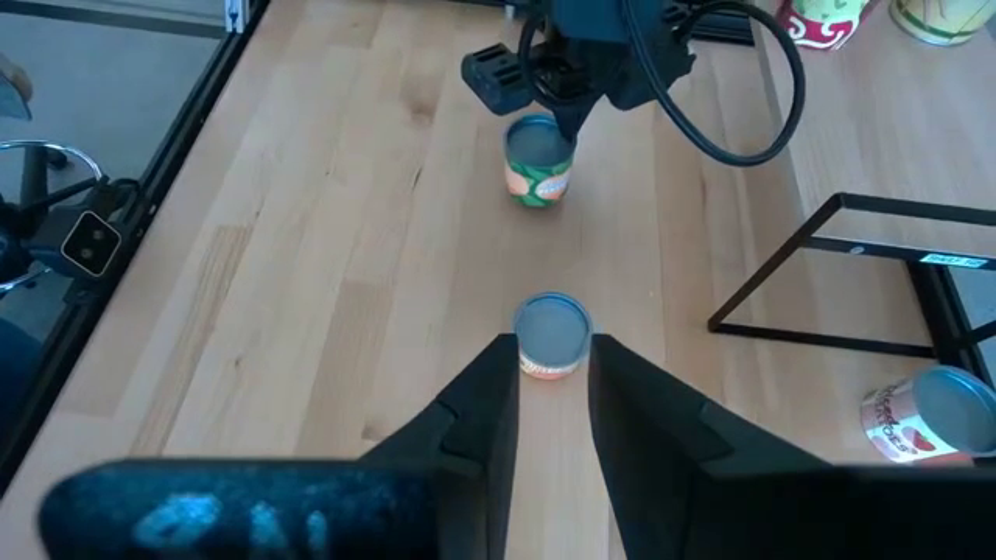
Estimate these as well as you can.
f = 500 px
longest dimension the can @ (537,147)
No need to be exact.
8 cm
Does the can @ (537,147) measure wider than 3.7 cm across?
yes
